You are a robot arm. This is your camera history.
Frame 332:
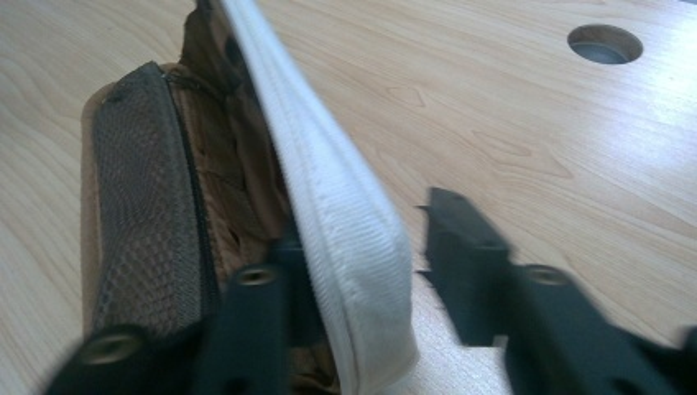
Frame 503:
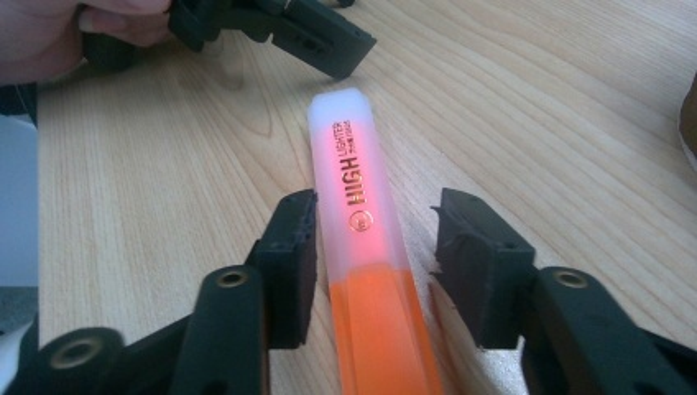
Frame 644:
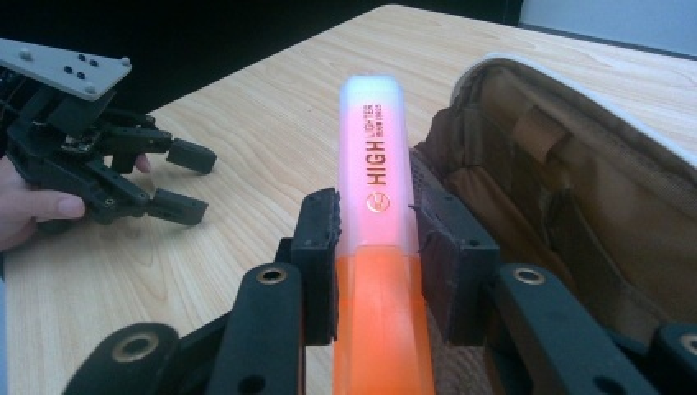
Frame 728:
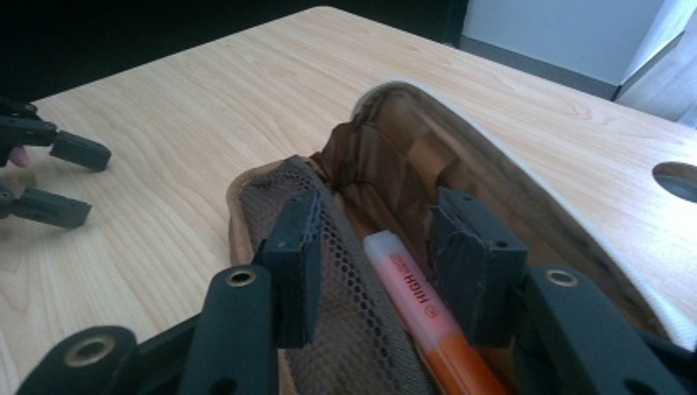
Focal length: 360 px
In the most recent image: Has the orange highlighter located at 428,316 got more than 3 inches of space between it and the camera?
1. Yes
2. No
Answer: 1
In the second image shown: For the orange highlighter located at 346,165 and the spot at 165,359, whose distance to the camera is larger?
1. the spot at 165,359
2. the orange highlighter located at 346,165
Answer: 2
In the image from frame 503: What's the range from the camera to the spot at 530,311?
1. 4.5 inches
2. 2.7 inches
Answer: 2
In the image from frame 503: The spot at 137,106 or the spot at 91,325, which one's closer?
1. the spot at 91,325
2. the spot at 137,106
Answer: 1
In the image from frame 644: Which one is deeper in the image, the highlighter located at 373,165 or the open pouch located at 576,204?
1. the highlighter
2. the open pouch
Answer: 2
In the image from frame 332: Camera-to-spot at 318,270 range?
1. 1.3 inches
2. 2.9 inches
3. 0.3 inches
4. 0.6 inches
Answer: 2
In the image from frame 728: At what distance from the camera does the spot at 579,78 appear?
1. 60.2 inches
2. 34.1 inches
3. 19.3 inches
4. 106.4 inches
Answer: 1
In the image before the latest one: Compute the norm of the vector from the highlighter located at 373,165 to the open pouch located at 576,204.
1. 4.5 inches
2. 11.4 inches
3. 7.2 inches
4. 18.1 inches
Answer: 1
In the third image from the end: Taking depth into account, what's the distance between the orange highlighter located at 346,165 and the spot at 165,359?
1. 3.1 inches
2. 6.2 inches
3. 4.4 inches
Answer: 1
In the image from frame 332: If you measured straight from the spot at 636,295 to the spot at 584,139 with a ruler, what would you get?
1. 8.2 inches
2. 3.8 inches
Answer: 2
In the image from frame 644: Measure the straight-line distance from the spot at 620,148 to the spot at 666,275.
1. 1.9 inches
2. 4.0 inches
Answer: 1
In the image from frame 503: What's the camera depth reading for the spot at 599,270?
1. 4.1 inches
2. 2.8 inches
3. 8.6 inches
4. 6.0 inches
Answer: 1
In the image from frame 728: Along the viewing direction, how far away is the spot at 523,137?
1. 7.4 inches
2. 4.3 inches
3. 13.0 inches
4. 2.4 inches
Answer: 3
